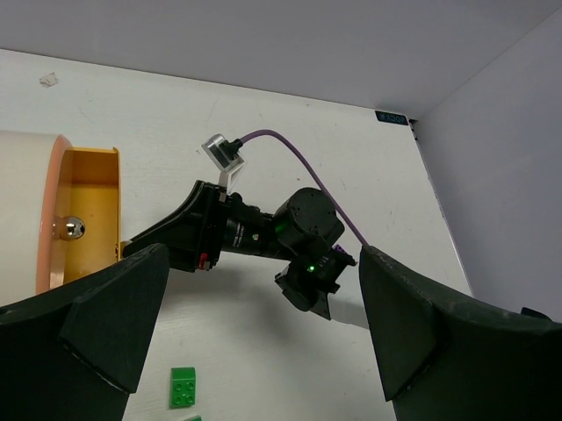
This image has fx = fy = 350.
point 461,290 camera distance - 77.3 centimetres.
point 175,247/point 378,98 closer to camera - Point 175,247.
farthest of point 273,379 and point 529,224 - Point 529,224.
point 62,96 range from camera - 56.8 centimetres.
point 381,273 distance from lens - 11.6 centimetres.
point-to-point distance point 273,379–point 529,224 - 61.8 centimetres.
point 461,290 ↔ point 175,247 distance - 67.5 centimetres.
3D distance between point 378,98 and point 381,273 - 82.4 centimetres.
